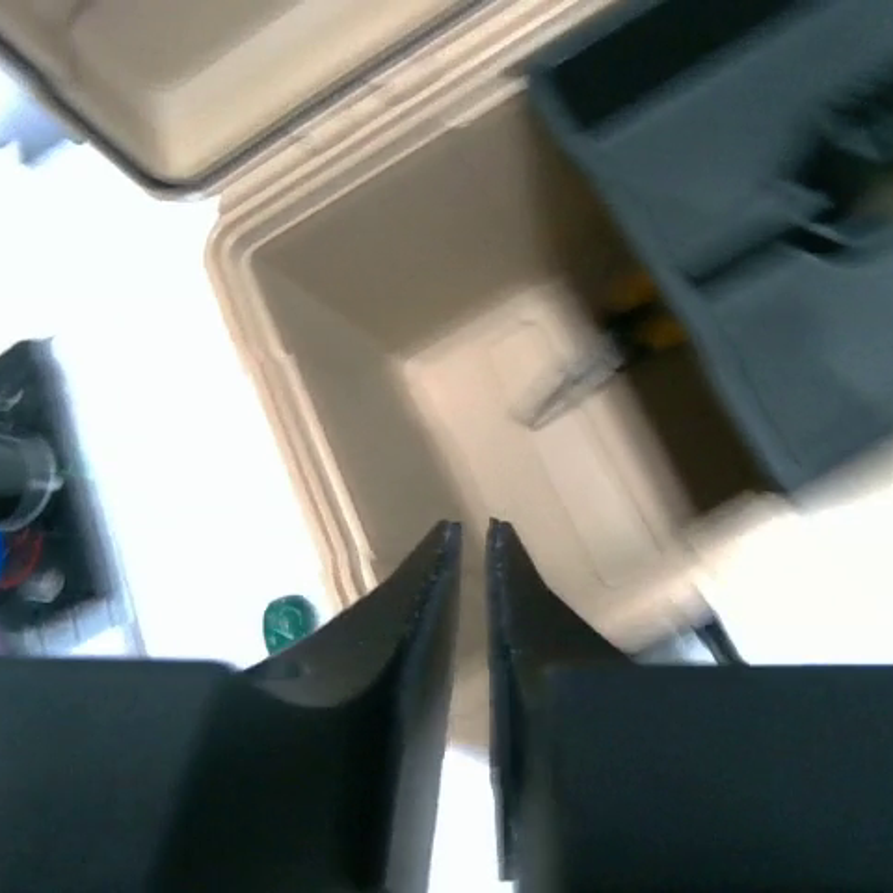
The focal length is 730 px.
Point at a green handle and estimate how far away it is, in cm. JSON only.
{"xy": [287, 622], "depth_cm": 43.1}
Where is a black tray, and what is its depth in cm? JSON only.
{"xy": [839, 205], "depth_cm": 28.0}
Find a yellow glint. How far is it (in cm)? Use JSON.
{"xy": [644, 320], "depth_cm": 42.3}
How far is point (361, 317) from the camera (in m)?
0.41
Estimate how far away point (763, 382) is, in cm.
28.0
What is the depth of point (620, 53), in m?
0.30
